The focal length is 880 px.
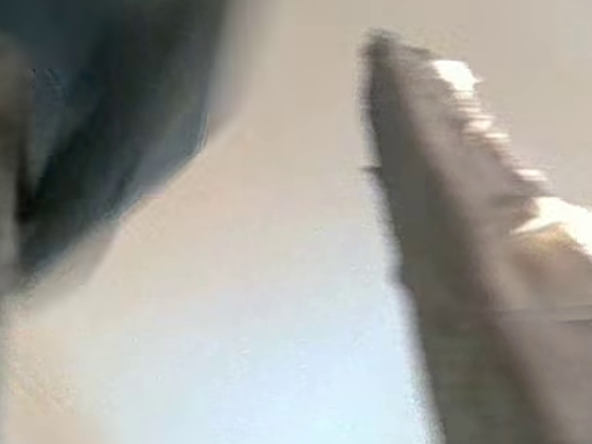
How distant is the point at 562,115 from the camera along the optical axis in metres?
0.409

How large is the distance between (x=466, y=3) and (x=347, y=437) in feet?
0.714

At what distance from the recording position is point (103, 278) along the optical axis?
1.620ft

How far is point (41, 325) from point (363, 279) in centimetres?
19.9

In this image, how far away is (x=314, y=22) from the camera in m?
0.437

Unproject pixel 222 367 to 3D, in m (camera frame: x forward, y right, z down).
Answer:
(0.475, -0.041, 0.077)

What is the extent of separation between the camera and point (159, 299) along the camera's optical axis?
0.483 m

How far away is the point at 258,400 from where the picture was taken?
0.470 metres

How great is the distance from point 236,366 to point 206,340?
2.1 centimetres

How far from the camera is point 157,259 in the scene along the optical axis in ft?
1.578

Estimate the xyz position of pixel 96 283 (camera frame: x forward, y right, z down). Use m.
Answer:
(0.496, -0.115, 0.036)

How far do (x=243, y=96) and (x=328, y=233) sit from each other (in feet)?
0.271

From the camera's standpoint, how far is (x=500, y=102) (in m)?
0.418

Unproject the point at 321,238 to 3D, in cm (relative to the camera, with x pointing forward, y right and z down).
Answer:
(45.0, 1.1, 0.8)

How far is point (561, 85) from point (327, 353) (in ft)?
0.552

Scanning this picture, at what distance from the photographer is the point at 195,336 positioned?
0.478 meters

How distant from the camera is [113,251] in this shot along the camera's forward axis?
492 millimetres

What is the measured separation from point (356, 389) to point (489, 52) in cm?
17.4
